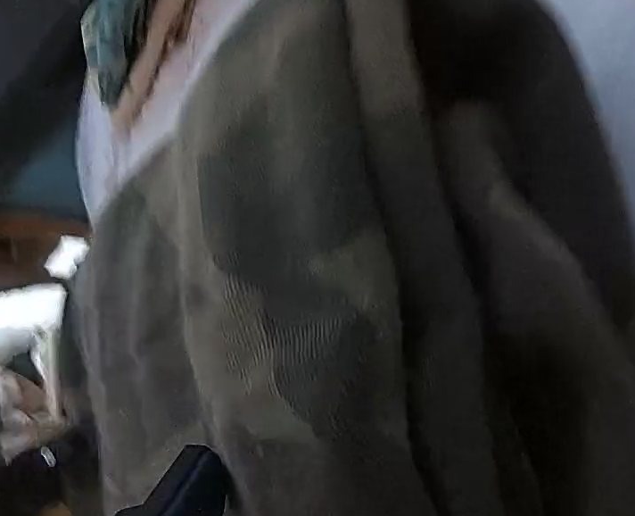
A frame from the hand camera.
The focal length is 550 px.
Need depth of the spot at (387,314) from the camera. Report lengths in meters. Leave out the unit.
0.071
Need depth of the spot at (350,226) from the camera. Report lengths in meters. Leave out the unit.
0.075
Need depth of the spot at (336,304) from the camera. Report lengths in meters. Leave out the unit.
0.075
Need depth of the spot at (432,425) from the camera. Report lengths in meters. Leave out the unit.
0.070
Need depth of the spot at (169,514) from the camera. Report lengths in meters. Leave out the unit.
0.086
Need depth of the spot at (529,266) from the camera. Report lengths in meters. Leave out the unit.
0.069
